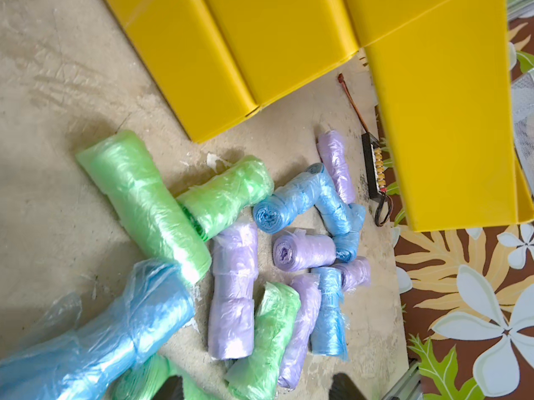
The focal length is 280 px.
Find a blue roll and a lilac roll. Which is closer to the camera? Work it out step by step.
Blue roll: pixel (51, 383), depth: about 12.7 cm
Lilac roll: pixel (231, 316), depth: about 22.2 cm
Depths: 12.7 < 22.2
Closer to the camera: blue roll
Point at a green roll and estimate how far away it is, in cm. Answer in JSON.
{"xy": [118, 165], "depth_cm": 16.8}
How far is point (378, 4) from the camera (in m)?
0.140
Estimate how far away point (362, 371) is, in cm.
45.7
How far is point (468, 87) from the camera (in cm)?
14.4
